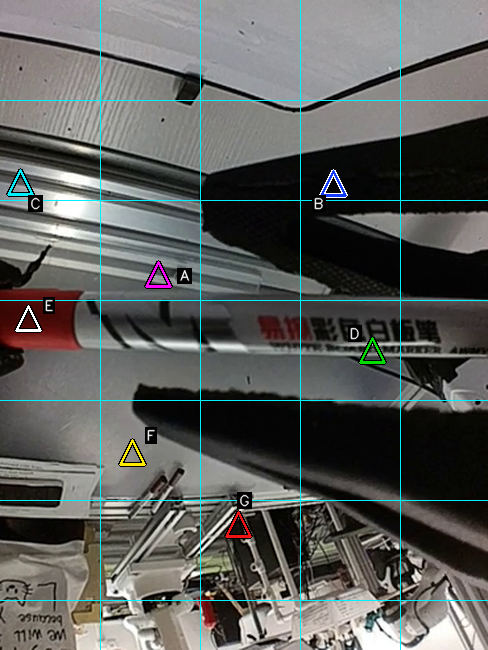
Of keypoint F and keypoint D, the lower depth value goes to keypoint D.
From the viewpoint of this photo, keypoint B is 7.1 cm away.
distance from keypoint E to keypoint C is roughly 29.4 cm
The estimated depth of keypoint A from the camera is 40.9 cm.
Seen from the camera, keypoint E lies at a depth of 7.4 cm.
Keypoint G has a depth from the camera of 225.8 cm.
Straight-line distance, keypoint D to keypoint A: 35.6 cm.
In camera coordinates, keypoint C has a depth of 31.0 cm.
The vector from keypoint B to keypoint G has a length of 244.5 cm.
